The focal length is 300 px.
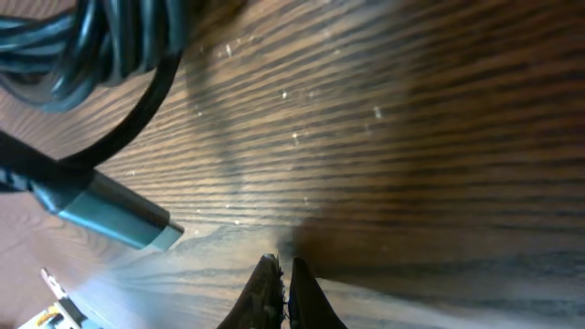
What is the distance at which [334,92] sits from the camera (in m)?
0.063

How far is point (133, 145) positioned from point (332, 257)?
94 mm

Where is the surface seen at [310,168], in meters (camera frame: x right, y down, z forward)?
(0.005, 0.001, 0.076)

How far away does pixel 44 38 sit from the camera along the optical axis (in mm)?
64

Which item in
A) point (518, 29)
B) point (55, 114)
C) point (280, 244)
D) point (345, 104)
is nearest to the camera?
point (518, 29)

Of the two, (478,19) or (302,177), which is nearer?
(478,19)

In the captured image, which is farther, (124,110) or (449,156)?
(124,110)

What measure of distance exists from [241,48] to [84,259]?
0.348 meters

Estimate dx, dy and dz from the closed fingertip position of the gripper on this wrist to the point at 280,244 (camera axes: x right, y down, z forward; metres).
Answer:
(-0.003, -0.007, 0.005)

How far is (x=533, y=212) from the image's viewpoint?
0.171 feet

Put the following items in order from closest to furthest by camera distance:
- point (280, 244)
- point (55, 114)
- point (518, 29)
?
point (518, 29), point (280, 244), point (55, 114)

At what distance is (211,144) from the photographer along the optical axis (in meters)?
0.095

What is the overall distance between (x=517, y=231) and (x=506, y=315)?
0.078 ft

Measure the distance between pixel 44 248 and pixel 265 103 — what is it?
57.5cm

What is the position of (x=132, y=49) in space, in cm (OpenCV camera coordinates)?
(-3.2, -2.3, 6.0)

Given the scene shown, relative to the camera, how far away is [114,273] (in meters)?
0.267

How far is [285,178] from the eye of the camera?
0.083m

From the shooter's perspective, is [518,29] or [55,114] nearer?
[518,29]

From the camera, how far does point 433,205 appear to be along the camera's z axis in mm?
62

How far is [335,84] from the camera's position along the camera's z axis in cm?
6.1

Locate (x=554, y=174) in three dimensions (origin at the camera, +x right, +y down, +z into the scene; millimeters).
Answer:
(43, 2, 48)

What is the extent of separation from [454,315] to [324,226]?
0.039 metres

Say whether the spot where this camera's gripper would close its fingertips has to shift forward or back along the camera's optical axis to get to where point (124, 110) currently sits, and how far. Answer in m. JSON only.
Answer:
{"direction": "forward", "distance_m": 0.020}

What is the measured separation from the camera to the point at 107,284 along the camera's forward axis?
311 millimetres

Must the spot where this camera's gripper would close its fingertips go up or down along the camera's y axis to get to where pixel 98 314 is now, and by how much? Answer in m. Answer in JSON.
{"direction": "down", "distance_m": 0.218}

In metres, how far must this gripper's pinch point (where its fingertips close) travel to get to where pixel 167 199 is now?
0.068

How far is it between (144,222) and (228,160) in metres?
0.032
